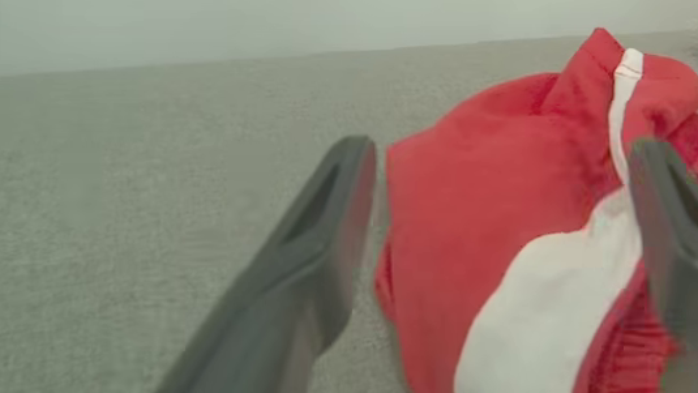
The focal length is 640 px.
- Tell me the distance from the viewpoint to the garment located at column 504, row 227. Use inches. Answer in JSON.
- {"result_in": 8.2}
- Is the camera closer to the point at column 227, row 264 than to the point at column 39, row 34? Answer in JSON.
- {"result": true}
- Depth reading at the point at column 282, row 355? Use inches. Answer in JSON.
- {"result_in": 3.0}
- Is the point at column 385, row 5 or the point at column 557, row 127 the nearer one? Answer in JSON.
- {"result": "point at column 557, row 127"}
- Could you estimate how far the point at column 505, row 199 is from the camera? Use inches. Answer in JSON.
- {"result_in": 8.7}
